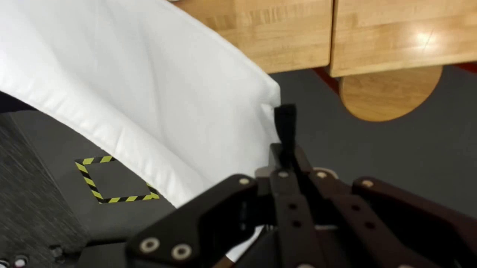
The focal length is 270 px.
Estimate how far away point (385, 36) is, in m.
0.524
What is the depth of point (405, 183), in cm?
202.9
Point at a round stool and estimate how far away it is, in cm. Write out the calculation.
Location: (387, 98)
Opposite edges: (341, 101), (433, 90)
Apparent size = √((433 - 341)² + (101 - 90)²) = 93 px
Real size ≈ 31.3 cm
Distance from the camera = focal length · real size / apparent size = 270 · 31.3 / 93 = 90.9 cm
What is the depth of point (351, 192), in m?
0.119
